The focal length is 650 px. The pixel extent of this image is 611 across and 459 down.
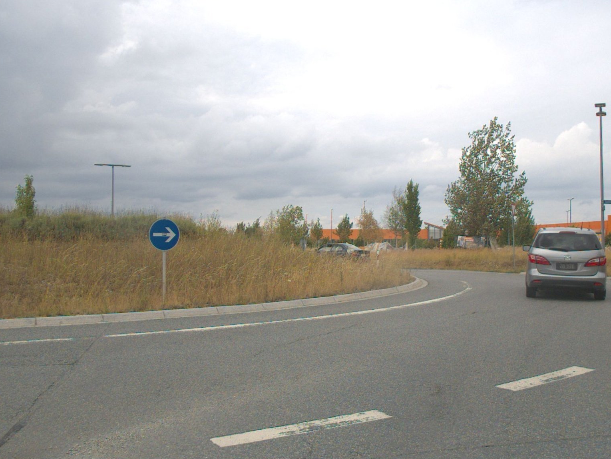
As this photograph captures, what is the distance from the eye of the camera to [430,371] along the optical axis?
6.82 m

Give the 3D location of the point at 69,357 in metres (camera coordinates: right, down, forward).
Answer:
(-2.74, 1.42, 7.57)

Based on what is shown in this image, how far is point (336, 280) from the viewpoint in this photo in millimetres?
15601

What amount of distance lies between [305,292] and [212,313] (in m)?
2.79

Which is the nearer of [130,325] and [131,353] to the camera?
[131,353]

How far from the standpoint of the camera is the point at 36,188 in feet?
67.7

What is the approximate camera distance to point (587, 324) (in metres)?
10.2

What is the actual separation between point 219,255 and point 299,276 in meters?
2.21

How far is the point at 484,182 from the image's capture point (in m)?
51.1

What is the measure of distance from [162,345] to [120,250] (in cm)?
812

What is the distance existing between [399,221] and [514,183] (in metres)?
16.9

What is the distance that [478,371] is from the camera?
6714mm

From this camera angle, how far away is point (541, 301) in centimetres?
1400

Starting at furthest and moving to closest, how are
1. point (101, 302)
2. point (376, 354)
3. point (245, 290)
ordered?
point (245, 290), point (101, 302), point (376, 354)

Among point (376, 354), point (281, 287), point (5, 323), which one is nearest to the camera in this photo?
point (376, 354)

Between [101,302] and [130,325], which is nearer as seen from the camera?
[130,325]

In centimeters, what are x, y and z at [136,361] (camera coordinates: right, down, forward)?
(-192, 142, 737)

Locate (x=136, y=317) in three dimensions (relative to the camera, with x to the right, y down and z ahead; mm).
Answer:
(-2783, 1392, 10735)

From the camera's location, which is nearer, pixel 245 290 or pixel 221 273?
pixel 245 290

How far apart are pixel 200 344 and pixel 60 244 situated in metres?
10.0

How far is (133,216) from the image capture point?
1957 centimetres

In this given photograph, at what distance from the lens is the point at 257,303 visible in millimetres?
12192

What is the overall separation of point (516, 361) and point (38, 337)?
20.8 ft
